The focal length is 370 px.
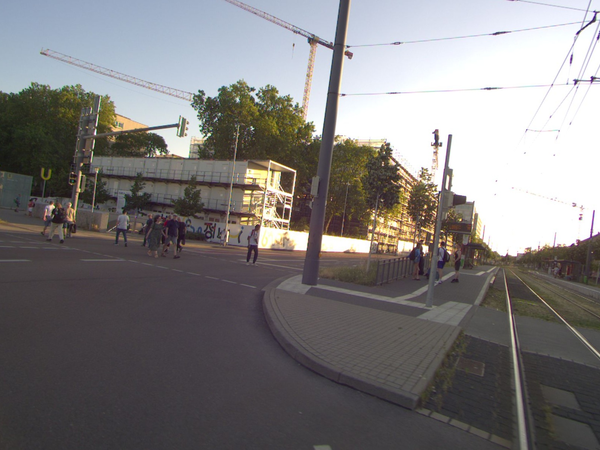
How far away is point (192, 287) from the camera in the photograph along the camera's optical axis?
8.83 m

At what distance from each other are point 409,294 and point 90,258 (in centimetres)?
1061

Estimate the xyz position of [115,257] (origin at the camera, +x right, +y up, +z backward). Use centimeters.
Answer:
(-675, -115, -1401)

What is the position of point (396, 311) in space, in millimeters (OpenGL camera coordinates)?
(2298, -1978, -8578)

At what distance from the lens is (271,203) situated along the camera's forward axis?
43464 millimetres

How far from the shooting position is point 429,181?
79.3ft

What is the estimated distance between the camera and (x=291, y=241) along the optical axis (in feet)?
134

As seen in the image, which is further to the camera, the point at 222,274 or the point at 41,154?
the point at 41,154

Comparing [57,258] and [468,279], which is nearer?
[57,258]

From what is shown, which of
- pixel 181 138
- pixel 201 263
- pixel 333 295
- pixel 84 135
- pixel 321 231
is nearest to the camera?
pixel 333 295

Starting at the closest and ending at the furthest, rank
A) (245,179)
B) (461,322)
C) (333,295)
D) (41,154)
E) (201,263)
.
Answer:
(461,322) < (333,295) < (201,263) < (245,179) < (41,154)

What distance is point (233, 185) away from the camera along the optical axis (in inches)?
1566

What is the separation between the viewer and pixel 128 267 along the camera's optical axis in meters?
11.3

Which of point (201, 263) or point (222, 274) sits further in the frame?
point (201, 263)

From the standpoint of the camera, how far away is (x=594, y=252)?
4300 centimetres

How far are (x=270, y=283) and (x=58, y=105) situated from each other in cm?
8706

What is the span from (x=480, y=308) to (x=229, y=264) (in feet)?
33.9

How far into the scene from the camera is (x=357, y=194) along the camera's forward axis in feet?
186

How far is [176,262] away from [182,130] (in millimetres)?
6122

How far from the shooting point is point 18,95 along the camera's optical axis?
277 feet

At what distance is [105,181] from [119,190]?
3656mm

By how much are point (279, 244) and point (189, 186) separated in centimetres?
1083

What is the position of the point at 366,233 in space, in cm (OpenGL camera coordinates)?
(1217, -145, -6642)
